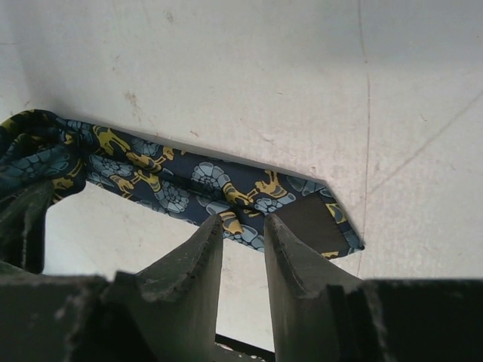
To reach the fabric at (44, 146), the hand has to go left.
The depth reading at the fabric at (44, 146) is 26.9 centimetres.
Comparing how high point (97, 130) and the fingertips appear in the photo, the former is higher.
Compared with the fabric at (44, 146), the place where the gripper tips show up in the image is lower.
